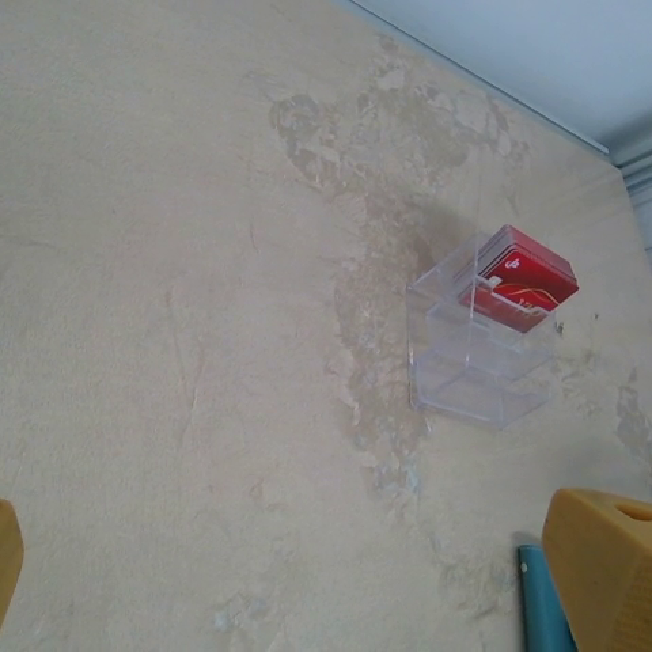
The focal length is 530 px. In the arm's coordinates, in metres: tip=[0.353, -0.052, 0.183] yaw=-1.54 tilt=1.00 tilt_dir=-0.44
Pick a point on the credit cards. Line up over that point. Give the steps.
Credit cards: pixel (529, 270)
Going straight down, the gripper lands at: (46, 527)
Gap right in the picture ~ 0.279 m
Gap up in the picture ~ 0.173 m
Picture right, in the arm's axes = (cos(yaw), sin(yaw)) = (cos(-1.54), sin(-1.54)) = (0.031, -1.000)
Picture up, in the arm's axes = (-sin(yaw), cos(yaw)) = (1.000, 0.031)
Move = gap right * picture right + gap up * picture up = 0.279 * (0.031, -1.000) + 0.173 * (1.000, 0.031) = (0.182, -0.274) m
Goal = tip + move = (0.353, -0.052) + (0.182, -0.274) = (0.535, -0.326) m
Distance to move = sqrt(0.182**2 + (-0.274)**2) = 0.329 m
Lined up to begin with (within 0.02 m)? 0.329 >= 0.02, so no
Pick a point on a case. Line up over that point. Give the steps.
Case: pixel (467, 370)
Going straight down, the gripper lands at: (46, 527)
Gap right in the picture ~ 0.300 m
Gap up in the picture ~ 0.123 m
Picture right, in the arm's axes = (cos(yaw), sin(yaw)) = (cos(-1.54), sin(-1.54)) = (0.031, -1.000)
Picture up, in the arm's axes = (-sin(yaw), cos(yaw)) = (1.000, 0.031)
Move = gap right * picture right + gap up * picture up = 0.300 * (0.031, -1.000) + 0.123 * (1.000, 0.031) = (0.132, -0.296) m
Goal = tip + move = (0.353, -0.052) + (0.132, -0.296) = (0.485, -0.348) m
Distance to move = sqrt(0.132**2 + (-0.296)**2) = 0.324 m
Lined up to begin with (within 0.02 m)? 0.324 >= 0.02, so no
